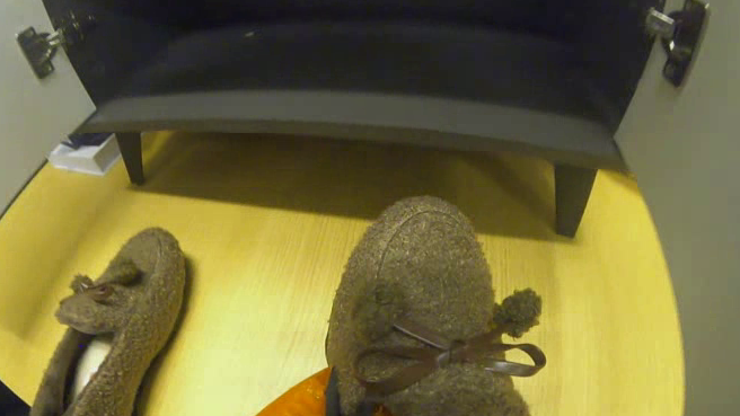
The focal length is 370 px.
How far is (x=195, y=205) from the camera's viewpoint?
1.100 ft

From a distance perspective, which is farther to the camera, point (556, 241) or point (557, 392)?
point (556, 241)

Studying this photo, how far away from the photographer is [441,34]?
333mm

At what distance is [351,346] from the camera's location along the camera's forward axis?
0.118m

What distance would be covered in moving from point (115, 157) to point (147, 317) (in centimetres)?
32.1

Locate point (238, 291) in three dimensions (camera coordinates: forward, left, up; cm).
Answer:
(26.9, 10.5, -7.6)

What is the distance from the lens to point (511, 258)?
28.5cm

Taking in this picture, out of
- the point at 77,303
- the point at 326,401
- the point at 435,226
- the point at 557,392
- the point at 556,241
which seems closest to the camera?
the point at 326,401

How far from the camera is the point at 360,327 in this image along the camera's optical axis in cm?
11.6

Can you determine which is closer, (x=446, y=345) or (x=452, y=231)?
(x=446, y=345)

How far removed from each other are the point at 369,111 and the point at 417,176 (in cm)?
13.7

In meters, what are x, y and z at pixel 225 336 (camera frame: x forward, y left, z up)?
(0.240, 0.109, -0.110)

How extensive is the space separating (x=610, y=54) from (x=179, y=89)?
1.190 ft

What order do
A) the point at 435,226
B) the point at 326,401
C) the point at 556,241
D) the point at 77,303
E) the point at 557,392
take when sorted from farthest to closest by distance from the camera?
1. the point at 556,241
2. the point at 557,392
3. the point at 77,303
4. the point at 435,226
5. the point at 326,401

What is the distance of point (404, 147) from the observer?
386 mm

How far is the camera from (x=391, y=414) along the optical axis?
0.098m

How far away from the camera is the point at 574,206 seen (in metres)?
0.273

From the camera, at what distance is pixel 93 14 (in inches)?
8.90

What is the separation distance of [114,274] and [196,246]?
0.110 metres

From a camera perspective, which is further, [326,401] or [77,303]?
[77,303]

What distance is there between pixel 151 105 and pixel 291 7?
25.1 centimetres

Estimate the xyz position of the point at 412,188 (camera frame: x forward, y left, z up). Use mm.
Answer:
(343, -41, 21)

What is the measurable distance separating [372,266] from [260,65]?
26.1 cm
